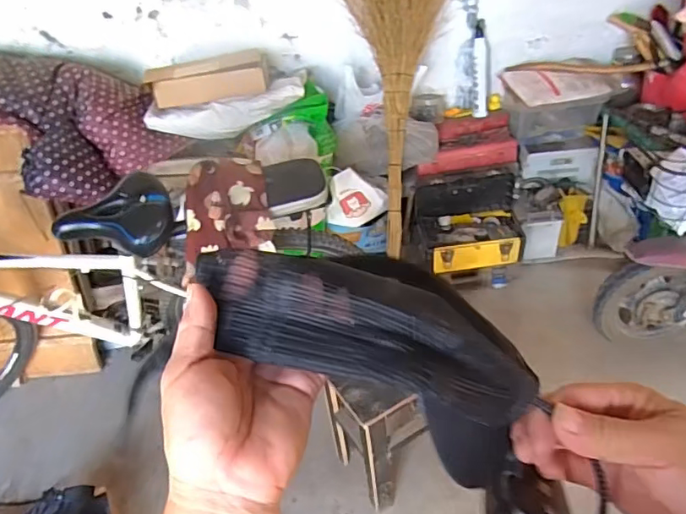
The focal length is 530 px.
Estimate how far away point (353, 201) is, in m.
1.815
